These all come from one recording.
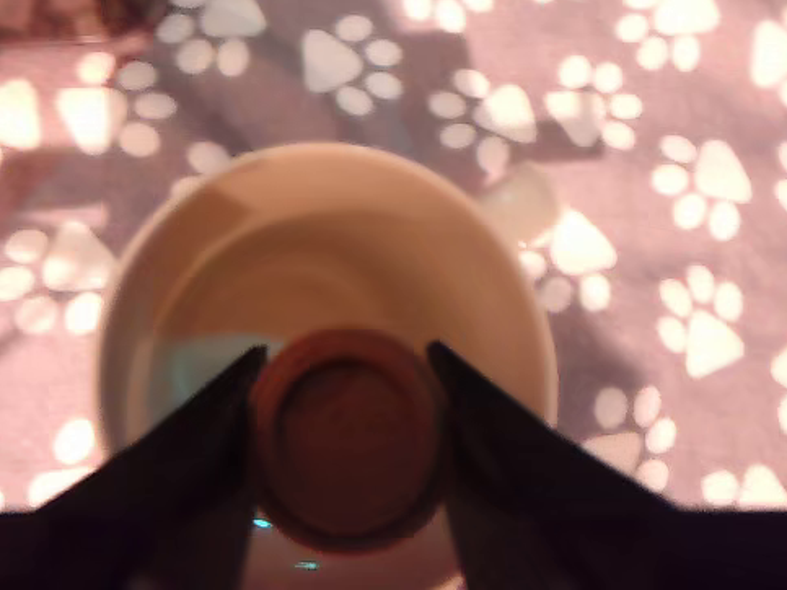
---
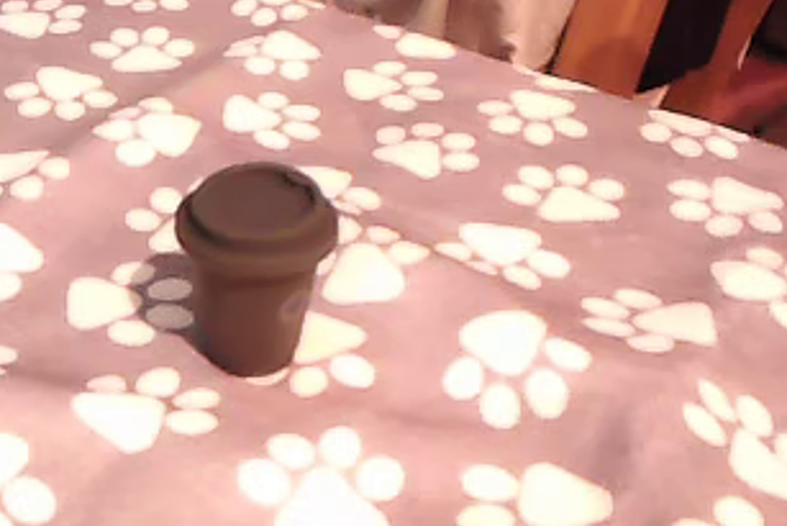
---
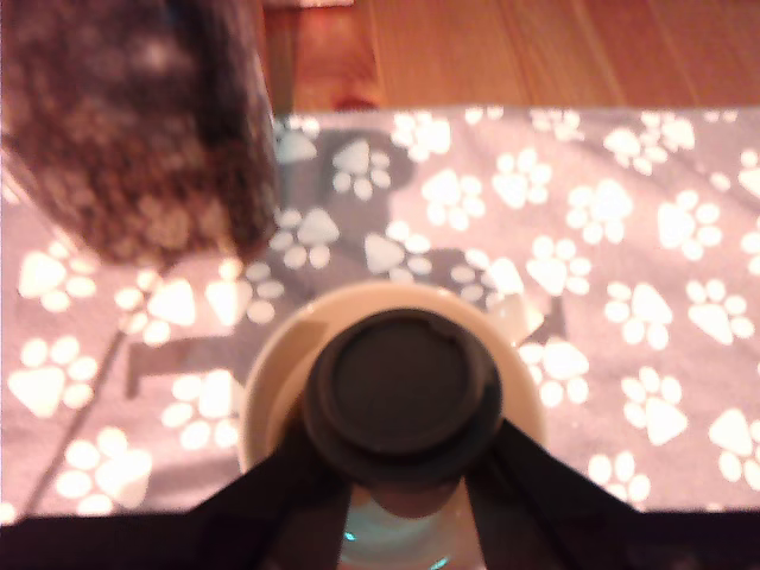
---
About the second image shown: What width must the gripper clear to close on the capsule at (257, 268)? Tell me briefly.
roughly 3.1 centimetres

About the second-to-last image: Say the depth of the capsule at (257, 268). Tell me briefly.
23.9 centimetres.

